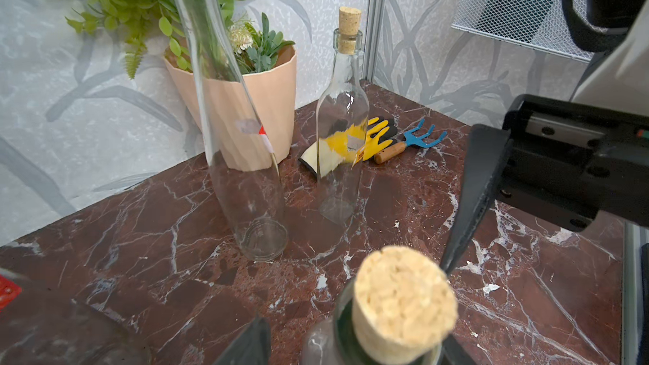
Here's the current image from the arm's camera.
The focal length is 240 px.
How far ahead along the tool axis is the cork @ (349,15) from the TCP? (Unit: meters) 0.21
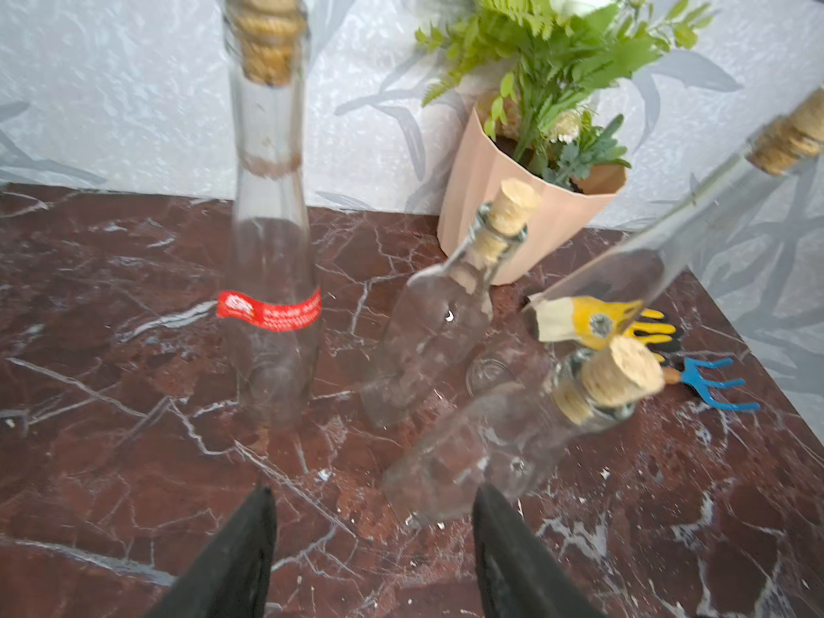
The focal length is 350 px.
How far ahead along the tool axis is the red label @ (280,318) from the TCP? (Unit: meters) 0.12
